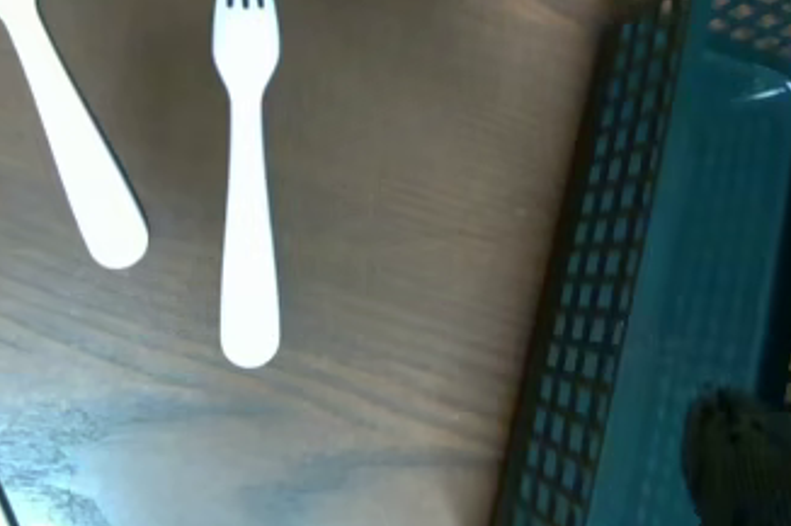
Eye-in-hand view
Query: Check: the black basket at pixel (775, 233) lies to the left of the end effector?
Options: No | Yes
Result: No
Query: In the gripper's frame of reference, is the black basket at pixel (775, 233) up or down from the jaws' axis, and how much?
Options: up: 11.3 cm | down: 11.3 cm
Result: down: 11.3 cm
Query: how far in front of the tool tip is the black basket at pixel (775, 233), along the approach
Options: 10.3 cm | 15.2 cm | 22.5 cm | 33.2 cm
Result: 22.5 cm
